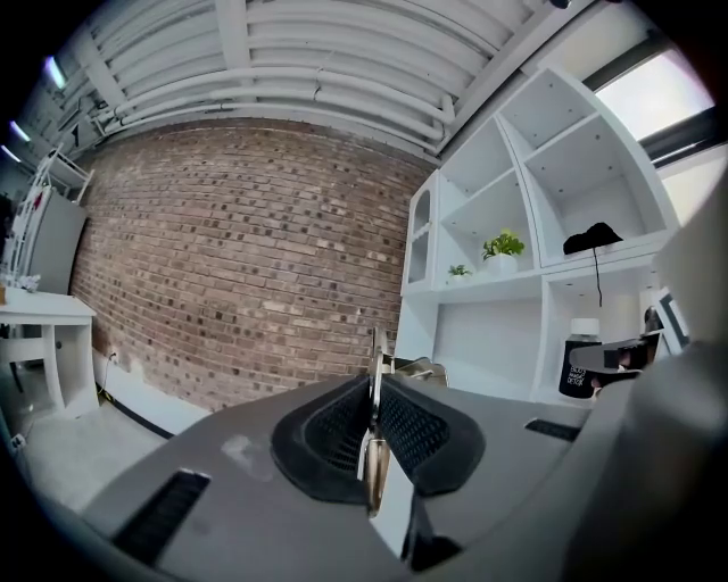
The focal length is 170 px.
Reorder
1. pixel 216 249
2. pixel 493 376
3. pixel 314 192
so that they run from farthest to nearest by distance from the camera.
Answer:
pixel 314 192 > pixel 216 249 > pixel 493 376

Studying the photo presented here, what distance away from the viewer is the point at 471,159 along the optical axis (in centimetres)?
59.3

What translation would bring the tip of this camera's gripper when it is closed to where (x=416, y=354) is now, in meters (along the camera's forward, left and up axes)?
(0.788, -0.262, -0.298)

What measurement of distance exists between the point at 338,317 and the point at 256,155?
4.105 feet

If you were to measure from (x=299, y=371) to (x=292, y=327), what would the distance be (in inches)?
9.62

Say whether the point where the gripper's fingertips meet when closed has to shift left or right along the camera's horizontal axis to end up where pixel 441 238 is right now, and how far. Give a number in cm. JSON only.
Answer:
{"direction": "right", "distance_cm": 30.9}

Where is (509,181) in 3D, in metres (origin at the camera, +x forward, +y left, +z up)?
(0.375, -0.421, 0.327)

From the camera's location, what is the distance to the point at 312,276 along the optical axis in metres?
0.930

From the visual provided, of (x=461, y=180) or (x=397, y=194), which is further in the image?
(x=397, y=194)

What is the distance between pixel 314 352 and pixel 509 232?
0.998 m

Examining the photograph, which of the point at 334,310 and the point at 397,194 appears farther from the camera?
the point at 397,194

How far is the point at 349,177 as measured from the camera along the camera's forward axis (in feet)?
3.435

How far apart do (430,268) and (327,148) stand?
114.9 centimetres

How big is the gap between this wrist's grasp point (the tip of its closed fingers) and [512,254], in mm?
494

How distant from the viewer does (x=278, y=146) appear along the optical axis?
3.049ft

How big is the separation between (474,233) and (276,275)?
3.369 ft

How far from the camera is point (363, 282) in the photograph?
3.293ft

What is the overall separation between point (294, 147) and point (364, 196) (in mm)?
646

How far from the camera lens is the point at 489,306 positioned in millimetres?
711

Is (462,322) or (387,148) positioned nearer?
(462,322)

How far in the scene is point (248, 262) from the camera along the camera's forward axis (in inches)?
33.09

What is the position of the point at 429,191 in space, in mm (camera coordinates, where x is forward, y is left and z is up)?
(795, -320, 515)

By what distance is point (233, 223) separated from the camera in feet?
2.715

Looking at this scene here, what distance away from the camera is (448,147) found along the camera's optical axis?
3.850 feet

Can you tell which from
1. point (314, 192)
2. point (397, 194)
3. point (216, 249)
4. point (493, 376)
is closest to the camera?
point (493, 376)

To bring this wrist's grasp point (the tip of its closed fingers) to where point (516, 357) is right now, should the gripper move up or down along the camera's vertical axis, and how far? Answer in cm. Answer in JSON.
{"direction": "down", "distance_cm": 21.1}

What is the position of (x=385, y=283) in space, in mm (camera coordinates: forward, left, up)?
(1038, -105, 42)
